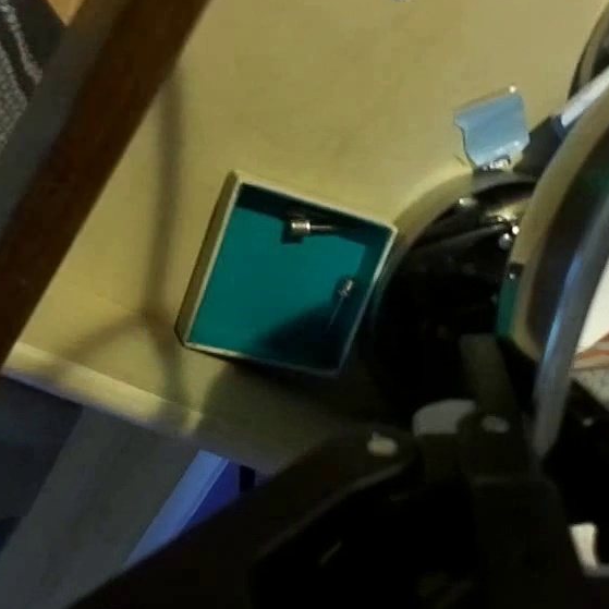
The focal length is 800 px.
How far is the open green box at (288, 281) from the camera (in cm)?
34.4
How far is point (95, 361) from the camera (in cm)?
26.8
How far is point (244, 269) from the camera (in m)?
0.328
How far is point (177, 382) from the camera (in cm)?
29.1
